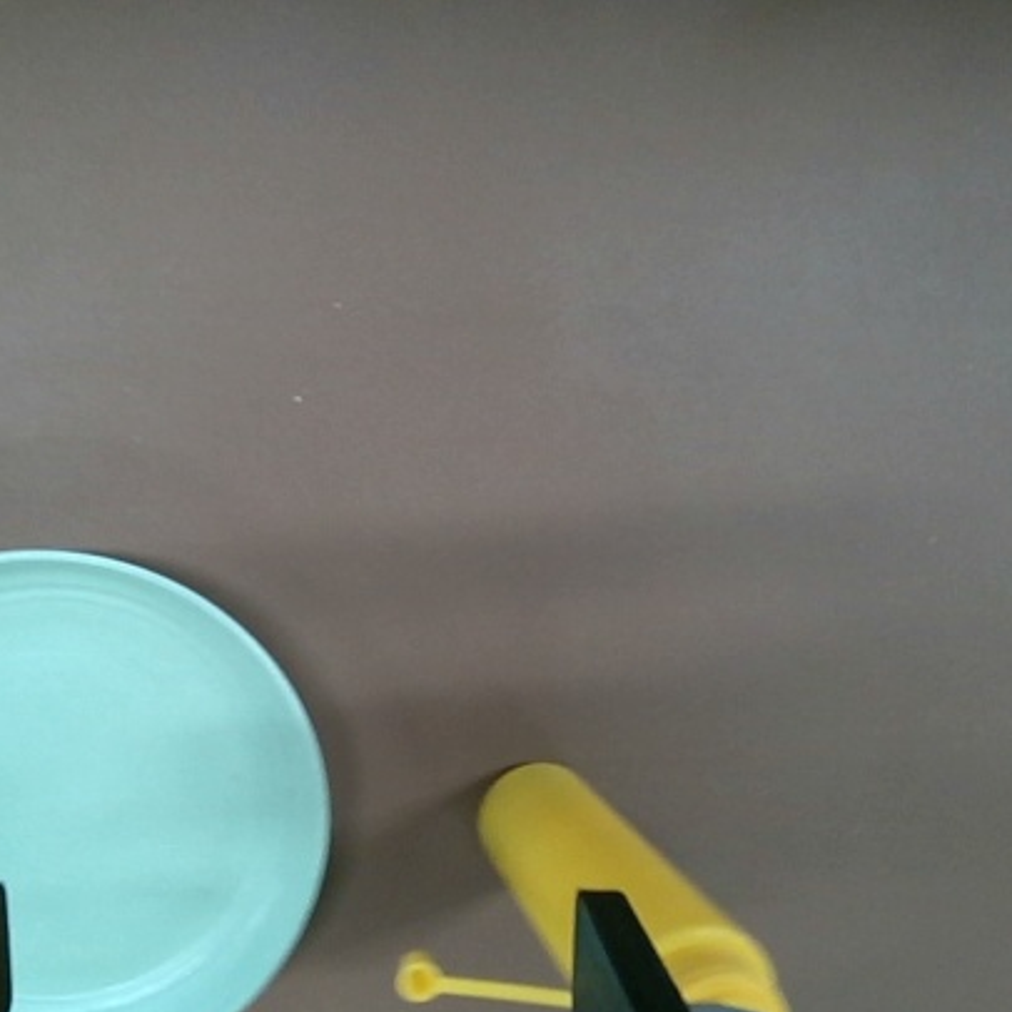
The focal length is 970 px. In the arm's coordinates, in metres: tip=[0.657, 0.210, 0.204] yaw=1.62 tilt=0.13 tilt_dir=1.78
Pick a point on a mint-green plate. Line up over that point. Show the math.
Mint-green plate: pixel (51, 724)
Going straight down, the gripper lands at: (263, 679)
Gap right in the picture ≈ -0.078 m
Gap up in the picture ≈ -0.016 m
Picture right, in the arm's axes = (cos(yaw), sin(yaw)) = (cos(1.62), sin(1.62)) = (-0.049, 0.999)
Picture up, in the arm's axes = (-sin(yaw), cos(yaw)) = (-0.999, -0.049)
Move = gap right × picture right + gap up × picture up = -0.078 × (-0.049, 0.999) + (-0.016) × (-0.999, -0.049) = (0.020, -0.077) m
Target = tip + move = (0.657, 0.210) + (0.020, -0.077) = (0.677, 0.133) m
Distance to move = √(0.020² + (-0.077)²) = 0.080 m
Lined up to begin with (within 0.02 m)? 0.080 ≥ 0.02, so no
